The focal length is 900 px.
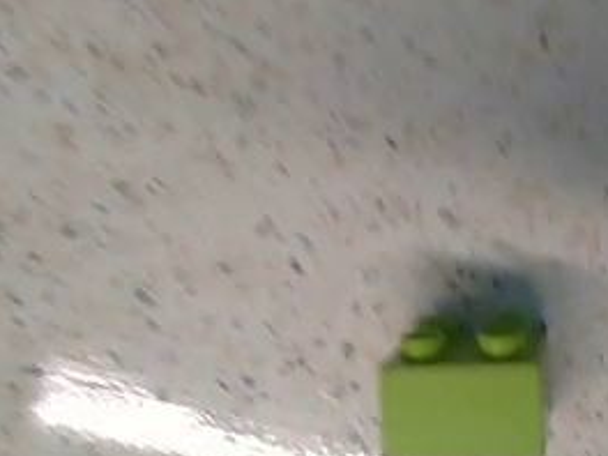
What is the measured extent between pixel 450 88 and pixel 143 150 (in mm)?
74

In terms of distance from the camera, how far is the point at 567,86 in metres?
0.189

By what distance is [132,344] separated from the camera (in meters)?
0.227

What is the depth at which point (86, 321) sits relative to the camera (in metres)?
0.230

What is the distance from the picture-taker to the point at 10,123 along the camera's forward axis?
23.1 cm

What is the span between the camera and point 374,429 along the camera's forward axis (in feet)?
0.692

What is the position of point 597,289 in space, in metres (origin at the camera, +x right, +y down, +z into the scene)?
(0.064, 0.014, 0.192)

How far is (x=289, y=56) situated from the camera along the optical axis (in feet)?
0.682

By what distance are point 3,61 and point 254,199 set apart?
0.229ft

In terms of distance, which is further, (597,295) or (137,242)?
(137,242)

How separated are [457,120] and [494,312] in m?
0.044

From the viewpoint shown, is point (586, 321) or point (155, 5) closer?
point (586, 321)

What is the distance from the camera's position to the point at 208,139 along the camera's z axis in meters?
0.216

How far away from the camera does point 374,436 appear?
21.1 cm

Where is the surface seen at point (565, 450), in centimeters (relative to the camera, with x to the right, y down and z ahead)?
(5.8, 5.0, 19.8)

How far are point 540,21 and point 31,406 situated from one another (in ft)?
0.502

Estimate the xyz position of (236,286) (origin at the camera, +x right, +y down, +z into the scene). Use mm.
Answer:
(-15, 13, 217)

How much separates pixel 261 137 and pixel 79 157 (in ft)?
0.148

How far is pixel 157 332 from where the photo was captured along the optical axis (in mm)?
225

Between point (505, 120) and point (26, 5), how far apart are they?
11.7 cm
